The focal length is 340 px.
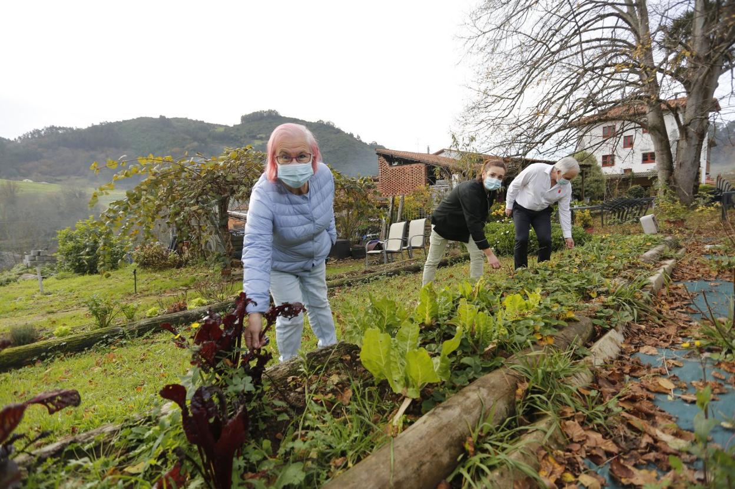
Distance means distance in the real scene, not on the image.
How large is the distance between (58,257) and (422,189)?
14.0 m

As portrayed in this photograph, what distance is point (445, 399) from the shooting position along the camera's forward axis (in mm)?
1569

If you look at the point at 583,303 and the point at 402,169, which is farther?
the point at 402,169

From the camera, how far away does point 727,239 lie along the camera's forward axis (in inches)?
172

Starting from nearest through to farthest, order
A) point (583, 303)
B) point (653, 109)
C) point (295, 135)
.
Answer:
point (295, 135)
point (583, 303)
point (653, 109)

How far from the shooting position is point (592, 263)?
4.01 m

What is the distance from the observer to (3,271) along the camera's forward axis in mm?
15664

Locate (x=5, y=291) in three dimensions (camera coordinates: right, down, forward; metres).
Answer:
(-10.37, 1.36, 9.61)

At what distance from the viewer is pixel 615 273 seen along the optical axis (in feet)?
11.8

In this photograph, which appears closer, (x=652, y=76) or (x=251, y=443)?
(x=251, y=443)

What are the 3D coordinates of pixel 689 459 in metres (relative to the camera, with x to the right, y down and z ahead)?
(1.20, 0.80, 1.25)

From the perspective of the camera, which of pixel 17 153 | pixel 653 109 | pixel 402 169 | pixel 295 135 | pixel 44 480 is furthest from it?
pixel 17 153

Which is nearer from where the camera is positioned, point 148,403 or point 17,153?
point 148,403

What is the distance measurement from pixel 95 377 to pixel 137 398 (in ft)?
4.00

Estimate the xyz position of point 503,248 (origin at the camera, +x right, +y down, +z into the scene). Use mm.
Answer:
(3315, 107, 8156)

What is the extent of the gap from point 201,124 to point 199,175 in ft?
197

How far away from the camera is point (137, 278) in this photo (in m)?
9.28

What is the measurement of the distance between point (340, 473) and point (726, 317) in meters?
2.74

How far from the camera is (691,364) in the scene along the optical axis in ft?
6.50

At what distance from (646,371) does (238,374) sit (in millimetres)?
2282

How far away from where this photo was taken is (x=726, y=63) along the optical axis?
871 centimetres

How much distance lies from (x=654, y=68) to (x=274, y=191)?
8.82 meters

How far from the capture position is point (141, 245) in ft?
22.7
